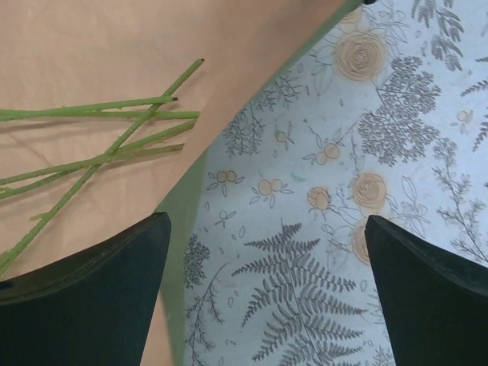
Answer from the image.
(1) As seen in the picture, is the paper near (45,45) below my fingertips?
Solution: no
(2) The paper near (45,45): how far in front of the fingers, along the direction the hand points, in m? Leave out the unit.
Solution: 0.204
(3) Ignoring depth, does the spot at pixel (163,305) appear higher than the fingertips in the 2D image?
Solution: no
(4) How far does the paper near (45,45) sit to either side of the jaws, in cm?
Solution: 20.3 to the left
